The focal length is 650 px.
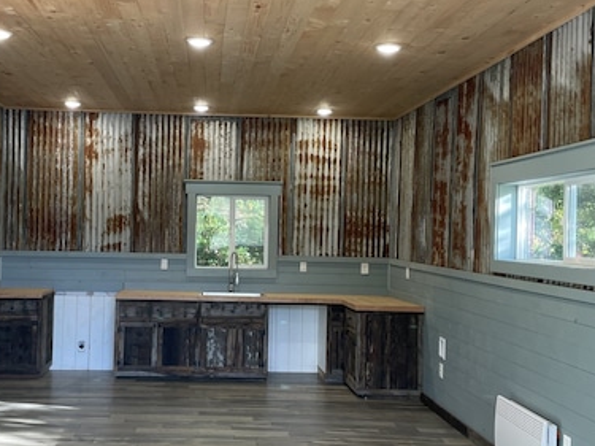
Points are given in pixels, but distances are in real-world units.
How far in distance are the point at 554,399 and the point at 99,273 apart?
4829 mm

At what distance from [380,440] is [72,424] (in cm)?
237

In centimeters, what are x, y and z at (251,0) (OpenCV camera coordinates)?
(-26, -123, 358)

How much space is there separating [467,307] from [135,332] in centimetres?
330

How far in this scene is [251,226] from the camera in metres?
7.30

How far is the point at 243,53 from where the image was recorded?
468 cm

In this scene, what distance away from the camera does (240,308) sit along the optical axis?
674cm

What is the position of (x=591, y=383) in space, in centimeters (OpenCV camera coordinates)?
(155, 85, 365)

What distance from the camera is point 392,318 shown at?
6338 millimetres

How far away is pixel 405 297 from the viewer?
683cm

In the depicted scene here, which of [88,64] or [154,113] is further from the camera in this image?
[154,113]

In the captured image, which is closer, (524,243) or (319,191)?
(524,243)

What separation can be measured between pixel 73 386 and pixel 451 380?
3.53 m

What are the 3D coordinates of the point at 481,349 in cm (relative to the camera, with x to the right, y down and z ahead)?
(135, 94, 500)

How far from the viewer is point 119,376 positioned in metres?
6.61

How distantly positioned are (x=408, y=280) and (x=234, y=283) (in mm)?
1877

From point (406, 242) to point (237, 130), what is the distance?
221 cm

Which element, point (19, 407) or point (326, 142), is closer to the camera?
point (19, 407)

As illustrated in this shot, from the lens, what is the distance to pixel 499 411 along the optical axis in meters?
4.47

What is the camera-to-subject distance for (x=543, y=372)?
412 cm

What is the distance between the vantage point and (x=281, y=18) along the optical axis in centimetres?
389
